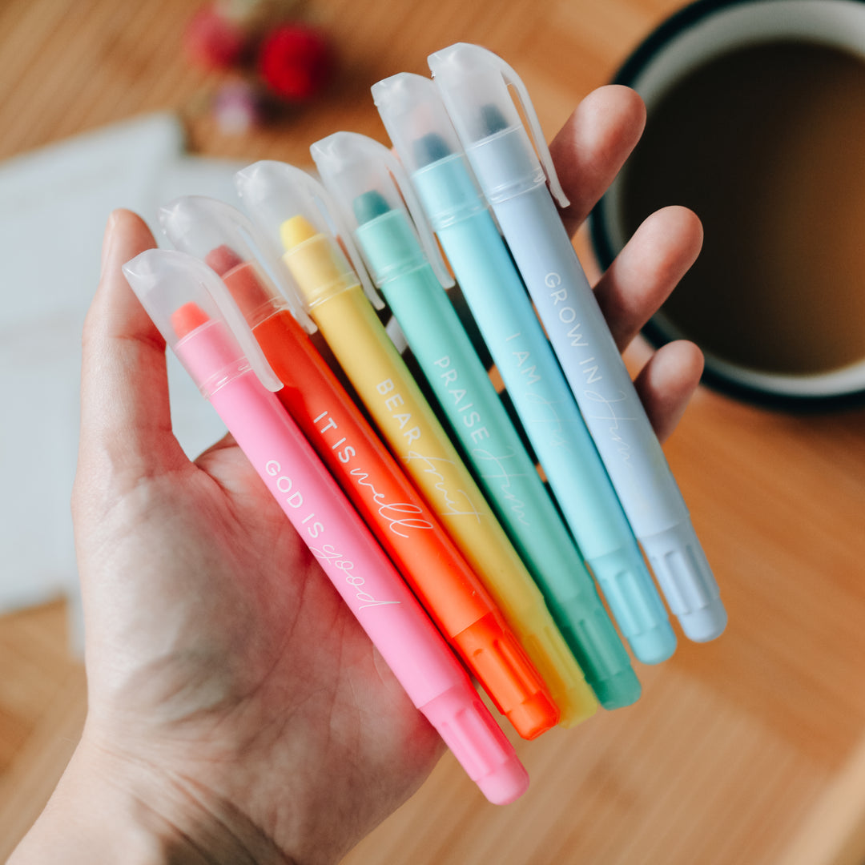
Input: How far does the teal highlighter at (525, 358) lie from the point of view of this shot? In cm, please. Digits only.
Output: 25.3
Input: Distance of the orange highlighter at (367, 468) from the lens? In cm, please. Digits only.
Output: 25.1
Input: In this image, is the point at (82, 146) over 20 cm away from the camera? (Y/N)
Output: Y
Input: How far away from the viewer does the pastel pen barrel at (577, 330) sit? In cm, please. Digits only.
Output: 25.2
Input: How far does the camera sit from the pink highlighter at (322, 508)? In cm, please. Digits only.
Output: 24.7
Input: What distance is the yellow highlighter at (406, 412) from the camera at? In cm, please. Digits only.
Output: 25.3
Input: Length of the straight line joining the green highlighter at (471, 396) and the orange highlighter at (367, 468)? In cm, please. Digits only.
Output: 2.6
